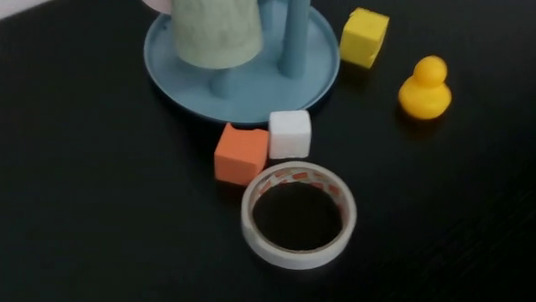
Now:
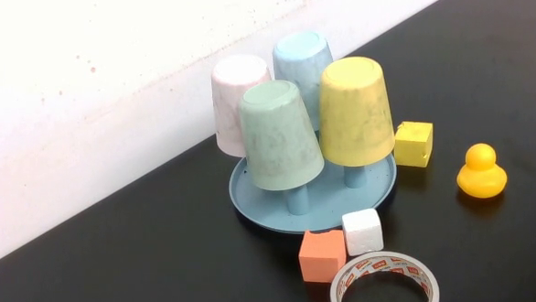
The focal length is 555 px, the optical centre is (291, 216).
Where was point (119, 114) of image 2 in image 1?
out of view
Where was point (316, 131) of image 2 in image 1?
[259, 0]
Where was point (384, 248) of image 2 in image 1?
[308, 157]
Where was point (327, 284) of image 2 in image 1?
[241, 187]
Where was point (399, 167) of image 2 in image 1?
[342, 62]
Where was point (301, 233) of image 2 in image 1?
[221, 124]
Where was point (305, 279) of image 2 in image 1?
[217, 177]
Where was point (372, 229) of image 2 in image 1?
[300, 136]
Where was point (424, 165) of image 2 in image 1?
[369, 65]
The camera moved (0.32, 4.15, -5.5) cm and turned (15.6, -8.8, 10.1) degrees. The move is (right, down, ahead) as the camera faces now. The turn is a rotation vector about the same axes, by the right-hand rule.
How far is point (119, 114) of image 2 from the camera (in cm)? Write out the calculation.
Same point in image 1: out of view, so can't triangulate
Depth ≈ 65.6 cm
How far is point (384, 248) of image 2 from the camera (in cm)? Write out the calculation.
Same point in image 1: (308, 157)
Lens distortion: small
Without the rotation = (308, 157) rotated by (-15.6, 8.8, -10.1) degrees = (398, 299)
Shift in y = 299 − 248 = 51 px
Pixels from centre = 299 − 216 = 83 px
Depth = (focal length × move down − pixels from centre × move ahead) / shift = (555 × 4.15 − 83 × (-5.5)) / 51 = (2303.25 − (-456.5)) / 51 = 2759.75 / 51 = 54.1 cm
